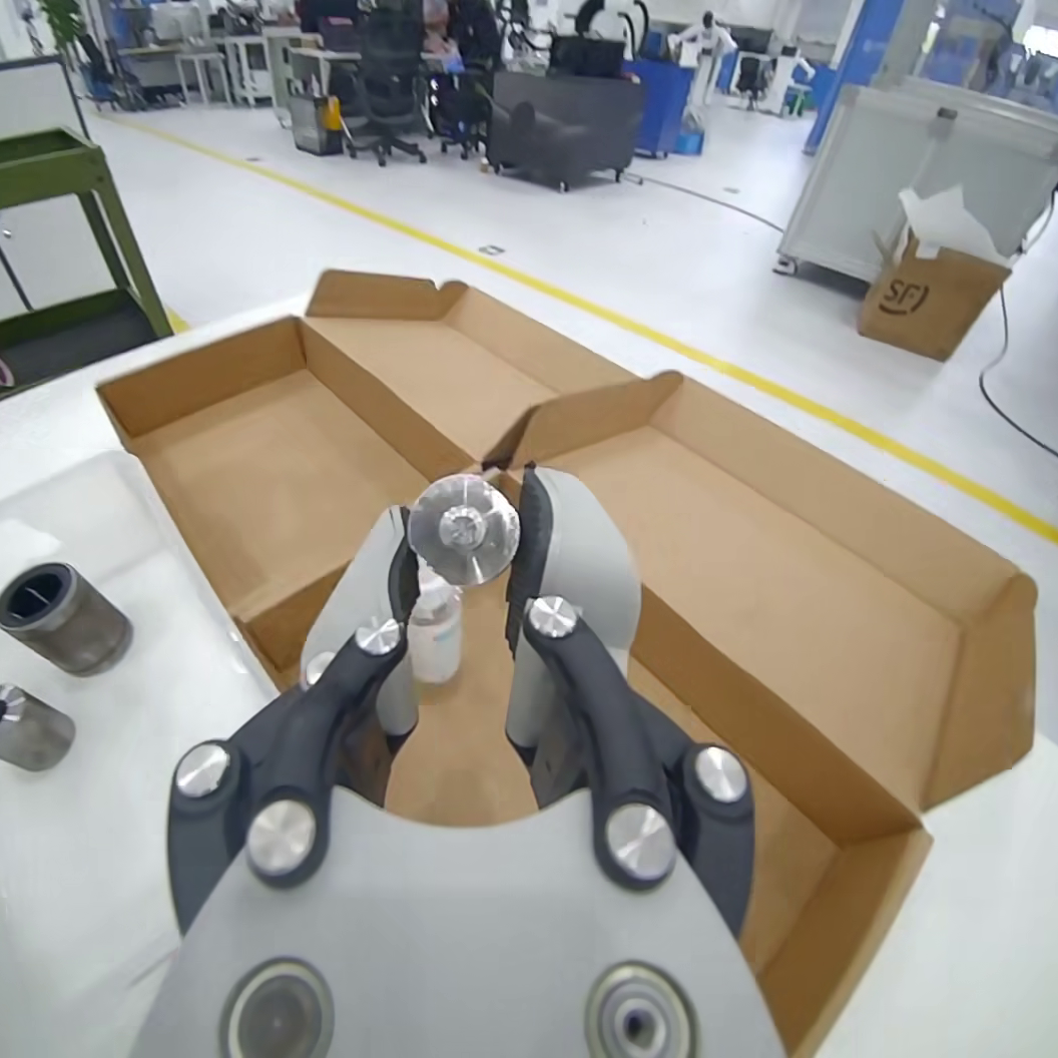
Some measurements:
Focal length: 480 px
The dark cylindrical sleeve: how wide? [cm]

5.3 centimeters

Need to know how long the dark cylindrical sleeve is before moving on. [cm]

8.3 centimeters

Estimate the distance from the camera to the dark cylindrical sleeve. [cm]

28.6 centimeters

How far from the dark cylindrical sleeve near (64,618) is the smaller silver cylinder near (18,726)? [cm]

6.5 centimeters

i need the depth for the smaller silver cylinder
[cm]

25.9 centimeters

